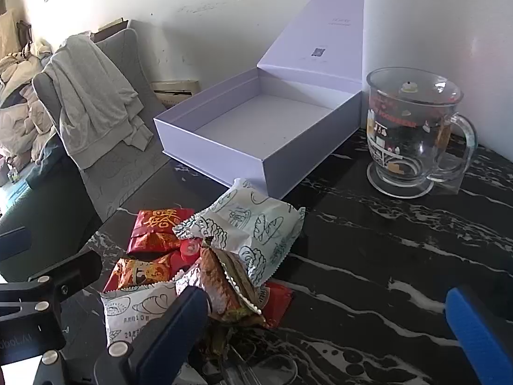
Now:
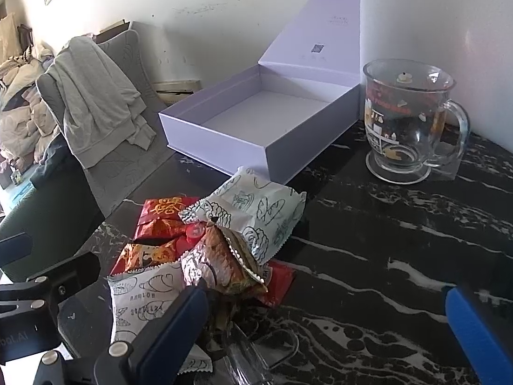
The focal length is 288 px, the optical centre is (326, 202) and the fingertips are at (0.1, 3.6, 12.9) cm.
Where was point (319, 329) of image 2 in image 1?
[318, 353]
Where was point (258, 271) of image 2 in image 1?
[255, 297]
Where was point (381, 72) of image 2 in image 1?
[386, 81]
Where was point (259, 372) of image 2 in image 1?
out of view
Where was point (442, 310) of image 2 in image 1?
[443, 329]
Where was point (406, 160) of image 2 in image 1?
[409, 174]
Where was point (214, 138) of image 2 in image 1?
[210, 147]
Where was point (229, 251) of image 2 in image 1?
[225, 278]
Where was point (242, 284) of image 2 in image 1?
[238, 313]
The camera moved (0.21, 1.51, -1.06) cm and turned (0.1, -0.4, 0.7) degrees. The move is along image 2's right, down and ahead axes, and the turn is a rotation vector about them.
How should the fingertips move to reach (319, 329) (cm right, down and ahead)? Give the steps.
Same point in image 1: (318, 353)
Lens distortion: too large to triangulate
Depth ~ 19.8 cm
Right of the camera ~ -0.5 cm
Down from the camera ~ 9.4 cm
Offset = (right, down, depth) - fingertips = (-0.5, 9.4, 19.8) - (0.1, 3.6, 12.9) = (-0.6, 5.8, 6.9) cm
Is that point where the fingertips would close? no
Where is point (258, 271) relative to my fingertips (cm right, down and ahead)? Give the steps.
Same point in image 1: (255, 297)
Lens distortion: too large to triangulate
Depth ~ 16.7 cm
Right of the camera ~ -4.1 cm
Down from the camera ~ 4.2 cm
Offset = (right, down, depth) - fingertips = (-4.1, 4.2, 16.7) - (0.1, 3.6, 12.9) = (-4.2, 0.6, 3.8) cm
Is that point where the fingertips would close? no
